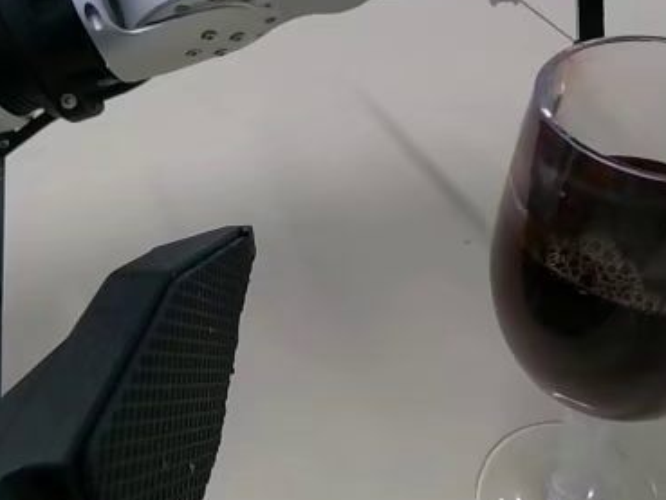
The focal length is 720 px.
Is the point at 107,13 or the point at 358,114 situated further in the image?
the point at 358,114

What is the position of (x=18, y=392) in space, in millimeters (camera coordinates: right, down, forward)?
(-28, 13, 69)

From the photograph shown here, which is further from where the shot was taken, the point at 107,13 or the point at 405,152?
the point at 405,152

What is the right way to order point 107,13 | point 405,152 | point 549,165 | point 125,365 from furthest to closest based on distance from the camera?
point 405,152
point 107,13
point 549,165
point 125,365

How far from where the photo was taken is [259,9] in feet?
0.82

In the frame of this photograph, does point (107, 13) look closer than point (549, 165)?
No

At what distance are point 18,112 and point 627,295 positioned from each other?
9.10 inches

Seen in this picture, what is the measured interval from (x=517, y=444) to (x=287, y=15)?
188 millimetres

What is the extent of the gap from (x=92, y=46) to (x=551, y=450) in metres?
0.23

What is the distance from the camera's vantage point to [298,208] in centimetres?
39.6

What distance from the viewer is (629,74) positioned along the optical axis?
170 mm

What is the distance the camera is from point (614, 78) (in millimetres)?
171

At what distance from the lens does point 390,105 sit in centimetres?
45.5

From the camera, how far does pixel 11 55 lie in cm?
25.6

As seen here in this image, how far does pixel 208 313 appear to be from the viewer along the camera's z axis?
0.09m

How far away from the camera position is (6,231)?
407mm

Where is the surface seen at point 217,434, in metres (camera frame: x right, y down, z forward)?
(-0.014, 0.023, 0.095)

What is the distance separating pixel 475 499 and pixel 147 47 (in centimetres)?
20.6

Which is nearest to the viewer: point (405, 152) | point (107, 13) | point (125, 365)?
point (125, 365)

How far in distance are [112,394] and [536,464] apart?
9.54 inches

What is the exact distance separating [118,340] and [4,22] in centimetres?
22.1

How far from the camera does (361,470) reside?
11.18 inches

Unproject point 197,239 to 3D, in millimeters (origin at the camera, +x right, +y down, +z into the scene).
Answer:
(-18, -2, 101)
